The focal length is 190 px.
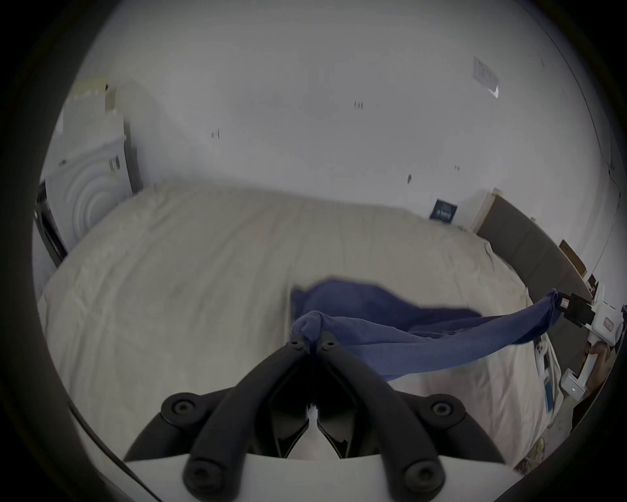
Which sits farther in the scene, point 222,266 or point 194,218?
point 194,218

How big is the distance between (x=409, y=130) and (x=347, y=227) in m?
0.57

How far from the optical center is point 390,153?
743 millimetres

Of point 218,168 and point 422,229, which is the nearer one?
point 422,229

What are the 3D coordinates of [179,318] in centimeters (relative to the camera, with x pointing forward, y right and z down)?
(27.6, -25.5, 12.8)

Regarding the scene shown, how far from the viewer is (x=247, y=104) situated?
615mm

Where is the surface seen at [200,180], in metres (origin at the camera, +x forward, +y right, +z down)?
(0.836, -0.611, -0.383)

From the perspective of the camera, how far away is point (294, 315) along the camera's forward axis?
0.33 m

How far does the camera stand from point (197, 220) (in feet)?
1.75

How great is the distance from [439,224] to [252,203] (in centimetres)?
94.3

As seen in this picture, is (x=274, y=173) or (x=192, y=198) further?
(x=274, y=173)

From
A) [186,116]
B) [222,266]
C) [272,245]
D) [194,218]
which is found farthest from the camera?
[186,116]

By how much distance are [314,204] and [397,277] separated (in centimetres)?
45.3

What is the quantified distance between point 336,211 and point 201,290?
56.2 cm

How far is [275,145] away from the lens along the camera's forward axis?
74.4 centimetres

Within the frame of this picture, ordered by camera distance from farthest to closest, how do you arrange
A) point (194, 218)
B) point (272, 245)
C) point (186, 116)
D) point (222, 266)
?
point (186, 116), point (194, 218), point (272, 245), point (222, 266)

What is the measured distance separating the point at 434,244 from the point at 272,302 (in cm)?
65.9

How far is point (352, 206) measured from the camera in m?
0.81

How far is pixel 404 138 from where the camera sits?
0.69 meters

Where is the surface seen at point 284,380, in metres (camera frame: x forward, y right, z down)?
(0.065, -0.012, 0.054)

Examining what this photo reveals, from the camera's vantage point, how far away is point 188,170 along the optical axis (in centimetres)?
79.6

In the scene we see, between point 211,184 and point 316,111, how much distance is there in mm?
643

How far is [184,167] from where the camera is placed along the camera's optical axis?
0.78 meters
